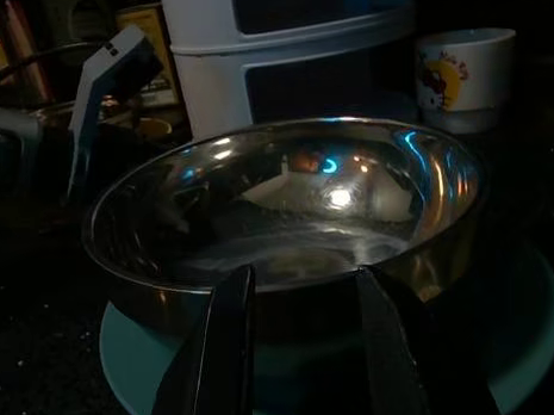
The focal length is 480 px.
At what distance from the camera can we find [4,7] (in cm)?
62.1

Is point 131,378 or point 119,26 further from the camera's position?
point 119,26

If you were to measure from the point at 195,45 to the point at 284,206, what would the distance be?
222 mm

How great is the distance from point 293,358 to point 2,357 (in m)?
0.189

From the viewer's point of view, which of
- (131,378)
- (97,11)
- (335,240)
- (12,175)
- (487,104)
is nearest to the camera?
(131,378)

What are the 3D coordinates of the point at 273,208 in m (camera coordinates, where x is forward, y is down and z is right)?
(0.268, 0.000, -0.002)

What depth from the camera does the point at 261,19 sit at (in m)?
0.405

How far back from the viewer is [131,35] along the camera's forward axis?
332mm

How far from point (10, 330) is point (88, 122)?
14.5cm

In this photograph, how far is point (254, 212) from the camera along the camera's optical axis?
267 mm

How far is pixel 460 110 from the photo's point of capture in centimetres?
44.4

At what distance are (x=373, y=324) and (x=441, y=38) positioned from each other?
1.434 ft

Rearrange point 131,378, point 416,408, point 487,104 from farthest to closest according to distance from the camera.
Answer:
point 487,104, point 131,378, point 416,408

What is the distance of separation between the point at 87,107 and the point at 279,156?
146 mm

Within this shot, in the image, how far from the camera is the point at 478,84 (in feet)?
1.417

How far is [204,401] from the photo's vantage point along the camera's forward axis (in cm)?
6.8

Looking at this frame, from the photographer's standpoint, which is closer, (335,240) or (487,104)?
(335,240)

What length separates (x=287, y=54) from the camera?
0.394 metres

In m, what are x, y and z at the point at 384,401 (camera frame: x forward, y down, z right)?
(0.083, 0.034, 0.019)

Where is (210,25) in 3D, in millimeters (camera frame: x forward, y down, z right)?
(399, -152, -56)

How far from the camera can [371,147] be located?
25.4 centimetres

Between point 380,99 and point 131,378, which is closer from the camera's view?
point 131,378

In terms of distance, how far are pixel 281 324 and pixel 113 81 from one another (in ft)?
0.826
